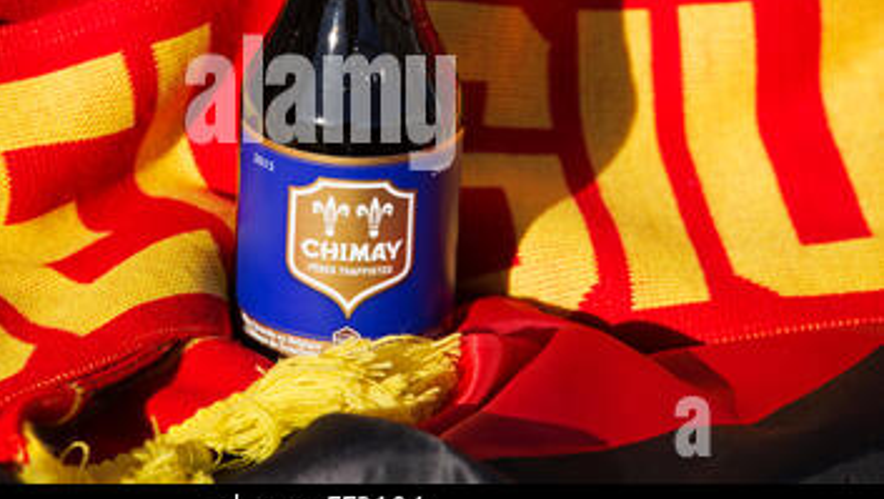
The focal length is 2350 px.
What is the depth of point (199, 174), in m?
0.877
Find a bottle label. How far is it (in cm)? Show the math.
Position in the image: (344, 244)
Endpoints: (239, 262), (454, 226)
Size in pixels = sqrt((454 - 239)^2 + (262 - 226)^2) = 218 px
Actual size: about 7.1 cm
Distance from the camera = focal length * actual size / size in pixels = 2350 * 7.1 / 218 = 76.5 cm
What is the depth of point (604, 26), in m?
0.899
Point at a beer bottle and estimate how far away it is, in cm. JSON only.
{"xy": [351, 126], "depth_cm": 76.4}
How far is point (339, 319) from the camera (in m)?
0.764
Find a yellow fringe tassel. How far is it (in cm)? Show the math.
Position in the image: (274, 414)
Endpoints: (23, 480), (459, 349)
Size in pixels = sqrt((459 - 23)^2 + (480 - 349)^2) = 455 px
Actual size: about 14.1 cm
Distance from the camera = focal length * actual size / size in pixels = 2350 * 14.1 / 455 = 72.8 cm
